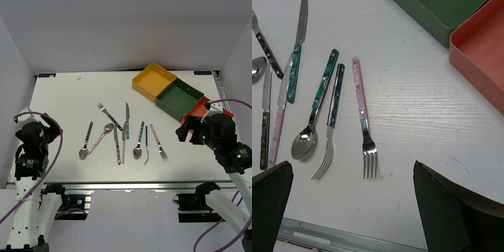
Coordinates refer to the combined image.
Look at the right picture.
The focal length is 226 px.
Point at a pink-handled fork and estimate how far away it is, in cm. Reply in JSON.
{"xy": [362, 109], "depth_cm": 38.8}
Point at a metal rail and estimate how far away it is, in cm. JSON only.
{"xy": [350, 241], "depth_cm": 38.0}
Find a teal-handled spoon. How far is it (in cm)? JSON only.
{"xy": [315, 106], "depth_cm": 40.9}
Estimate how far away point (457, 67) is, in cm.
34.5
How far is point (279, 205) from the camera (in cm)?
12.6
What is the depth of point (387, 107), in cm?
37.8
